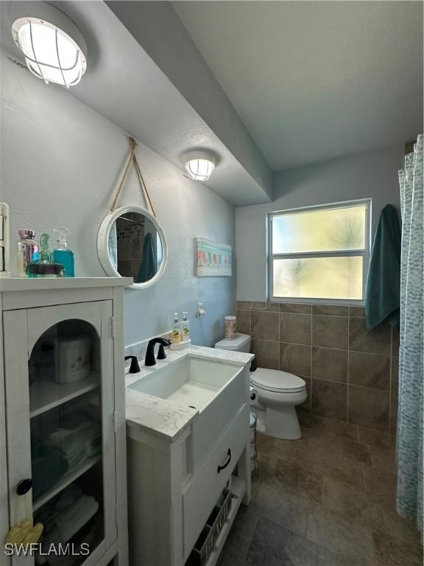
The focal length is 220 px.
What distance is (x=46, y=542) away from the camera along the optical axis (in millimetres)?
629

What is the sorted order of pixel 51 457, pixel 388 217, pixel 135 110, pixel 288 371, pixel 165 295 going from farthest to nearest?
pixel 288 371 > pixel 388 217 > pixel 165 295 > pixel 135 110 > pixel 51 457

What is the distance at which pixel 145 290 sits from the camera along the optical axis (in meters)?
1.35

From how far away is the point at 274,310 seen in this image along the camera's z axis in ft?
7.69

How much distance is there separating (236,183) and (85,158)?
1208 millimetres

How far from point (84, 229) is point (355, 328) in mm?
2234

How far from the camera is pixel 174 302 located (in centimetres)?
157

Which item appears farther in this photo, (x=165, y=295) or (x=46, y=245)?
(x=165, y=295)

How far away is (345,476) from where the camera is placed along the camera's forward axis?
1505 millimetres

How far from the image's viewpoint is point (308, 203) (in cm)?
219

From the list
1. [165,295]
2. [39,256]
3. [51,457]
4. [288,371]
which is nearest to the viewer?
[51,457]

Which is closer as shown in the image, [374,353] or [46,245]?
[46,245]

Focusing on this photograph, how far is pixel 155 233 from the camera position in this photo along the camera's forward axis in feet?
4.53

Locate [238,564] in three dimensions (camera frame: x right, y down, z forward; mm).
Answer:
(125, 1315, 1038)

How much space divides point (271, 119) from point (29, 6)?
1.35 meters

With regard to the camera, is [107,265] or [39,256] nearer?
[39,256]

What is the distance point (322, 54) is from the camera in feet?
3.60

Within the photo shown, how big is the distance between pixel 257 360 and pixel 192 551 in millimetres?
1599

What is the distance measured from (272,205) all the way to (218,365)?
178cm

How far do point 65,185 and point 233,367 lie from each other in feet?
3.95

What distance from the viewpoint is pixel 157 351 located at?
1.41m

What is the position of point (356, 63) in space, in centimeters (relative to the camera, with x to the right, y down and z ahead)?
(74, -113, 114)

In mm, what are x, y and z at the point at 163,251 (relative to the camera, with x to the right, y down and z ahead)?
(-310, -201, 1430)
